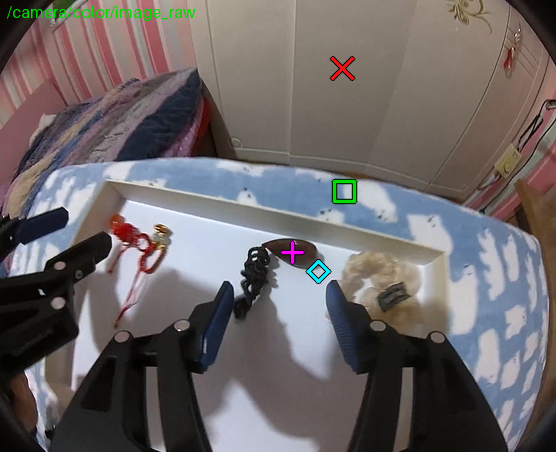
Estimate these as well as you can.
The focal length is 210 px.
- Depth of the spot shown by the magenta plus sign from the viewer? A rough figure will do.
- approx. 16 cm
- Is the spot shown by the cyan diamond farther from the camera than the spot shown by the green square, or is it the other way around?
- the spot shown by the green square
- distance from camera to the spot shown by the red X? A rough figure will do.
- approx. 60 cm
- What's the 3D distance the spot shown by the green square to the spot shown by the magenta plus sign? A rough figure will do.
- approx. 8 cm
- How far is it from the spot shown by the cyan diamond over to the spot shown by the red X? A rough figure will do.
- approx. 79 cm
